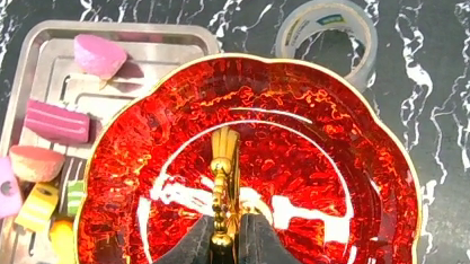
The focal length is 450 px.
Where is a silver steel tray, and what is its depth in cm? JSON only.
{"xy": [16, 261], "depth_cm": 51.3}
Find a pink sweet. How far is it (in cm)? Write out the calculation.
Location: (100, 58)
Opposite edges: (75, 46), (120, 66)
Apparent size = √((120 - 75)² + (66 - 46)²) = 49 px
Physical size ≈ 5.0 cm
Depth = focal length · physical size / apparent size = 450 · 5.0 / 49 = 45.9 cm
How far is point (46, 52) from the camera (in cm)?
54.4
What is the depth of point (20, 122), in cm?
53.6
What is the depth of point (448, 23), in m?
0.434
